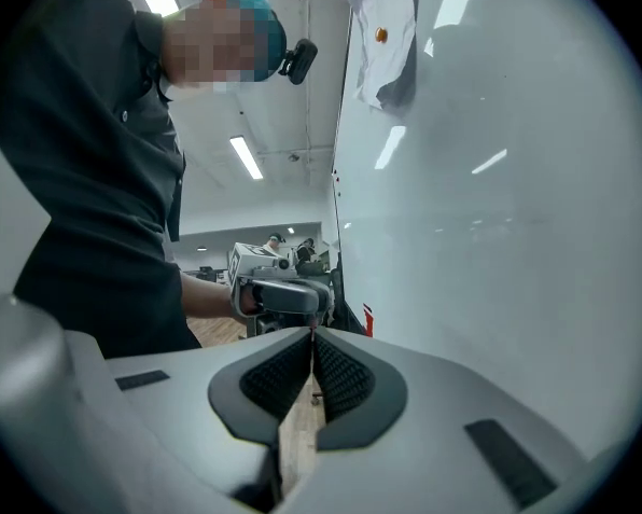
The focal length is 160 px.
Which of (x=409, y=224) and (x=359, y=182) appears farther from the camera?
(x=359, y=182)

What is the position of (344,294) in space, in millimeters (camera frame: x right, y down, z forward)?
(147, 239, 1014)

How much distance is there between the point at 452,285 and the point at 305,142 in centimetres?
282.0

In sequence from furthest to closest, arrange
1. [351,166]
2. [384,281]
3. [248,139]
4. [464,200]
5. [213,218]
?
[213,218] → [248,139] → [351,166] → [384,281] → [464,200]

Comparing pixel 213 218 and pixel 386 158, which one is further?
pixel 213 218

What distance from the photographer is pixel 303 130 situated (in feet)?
6.631

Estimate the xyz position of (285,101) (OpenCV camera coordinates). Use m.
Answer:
(-0.430, -1.941, 1.526)

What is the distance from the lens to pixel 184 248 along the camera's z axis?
134.95 inches

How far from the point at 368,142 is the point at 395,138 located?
0.392 ft

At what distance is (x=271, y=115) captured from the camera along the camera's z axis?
1695 mm

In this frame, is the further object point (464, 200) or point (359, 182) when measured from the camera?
point (359, 182)

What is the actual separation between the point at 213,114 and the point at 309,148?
152.9 centimetres

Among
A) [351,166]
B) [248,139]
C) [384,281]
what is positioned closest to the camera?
[384,281]

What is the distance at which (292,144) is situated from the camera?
226.9 centimetres

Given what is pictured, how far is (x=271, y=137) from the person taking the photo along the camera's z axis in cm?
206.3

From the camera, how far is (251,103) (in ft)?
4.809

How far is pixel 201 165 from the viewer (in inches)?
91.76

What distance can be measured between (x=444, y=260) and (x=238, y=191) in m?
4.076

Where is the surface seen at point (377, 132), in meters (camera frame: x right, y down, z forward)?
(0.111, -0.240, 0.257)

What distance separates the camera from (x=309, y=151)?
7.948 feet

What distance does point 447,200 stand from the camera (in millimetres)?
148

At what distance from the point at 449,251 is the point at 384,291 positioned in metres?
0.229

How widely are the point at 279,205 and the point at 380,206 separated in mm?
3534
